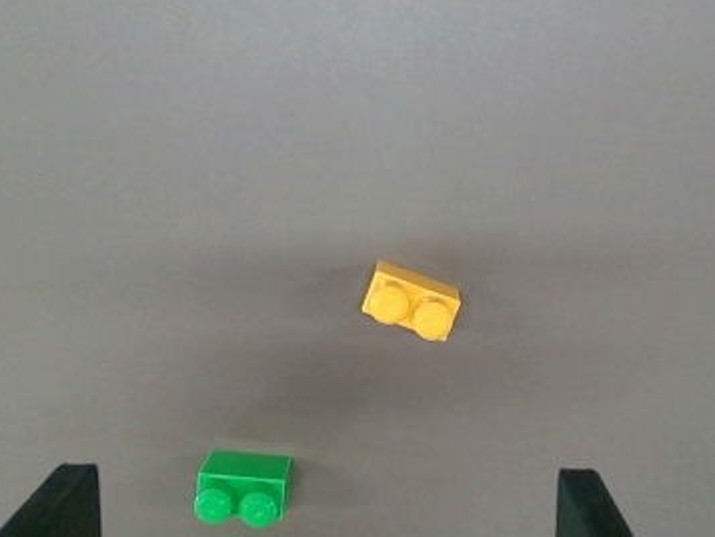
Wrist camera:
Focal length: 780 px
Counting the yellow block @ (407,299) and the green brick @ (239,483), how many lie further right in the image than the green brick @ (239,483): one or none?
one
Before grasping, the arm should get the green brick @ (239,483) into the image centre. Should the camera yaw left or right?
left
